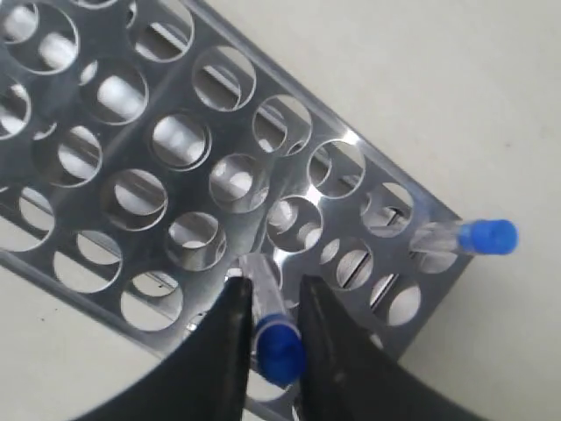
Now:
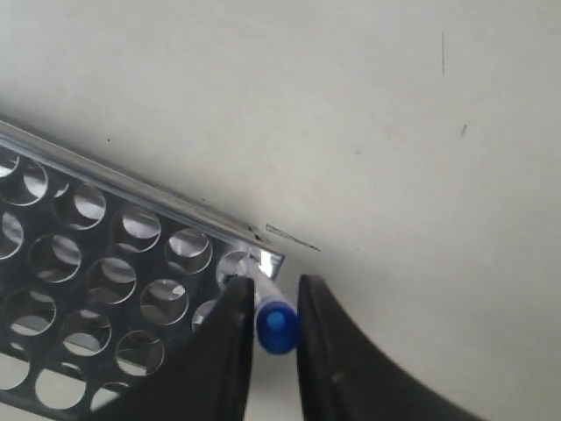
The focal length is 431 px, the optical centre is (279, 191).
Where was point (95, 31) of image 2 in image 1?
out of view
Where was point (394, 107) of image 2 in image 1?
[558, 99]
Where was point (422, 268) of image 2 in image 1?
[546, 283]
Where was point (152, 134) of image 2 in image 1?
[301, 70]
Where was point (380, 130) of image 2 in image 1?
[539, 121]
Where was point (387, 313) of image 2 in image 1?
[500, 325]
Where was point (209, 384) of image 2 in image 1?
on the gripper
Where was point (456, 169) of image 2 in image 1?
out of view
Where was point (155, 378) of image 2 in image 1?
on the gripper
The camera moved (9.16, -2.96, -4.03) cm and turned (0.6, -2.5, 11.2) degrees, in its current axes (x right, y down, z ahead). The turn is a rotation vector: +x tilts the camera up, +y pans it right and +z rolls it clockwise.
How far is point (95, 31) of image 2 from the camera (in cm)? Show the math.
Match in image 1: out of view, so can't triangulate
Depth by eye ≈ 27.1 cm
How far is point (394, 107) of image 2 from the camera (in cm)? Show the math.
Match in image 1: (558, 99)
Lens distortion: small
Without the rotation = (558, 99) rotated by (-0.6, 2.5, -11.2) degrees = (561, 45)
Disparity in x = 561 - 394 = 167 px
Pixels from centre = 561 - 279 = 282 px
Depth = (focal length * move right - pixels from centre * move ahead) / disparity = (431 * 9.16 - 282 * (-4.03)) / 167 = (3947.96 - (-1136.46)) / 167 = 5084.42 / 167 = 30.4 cm
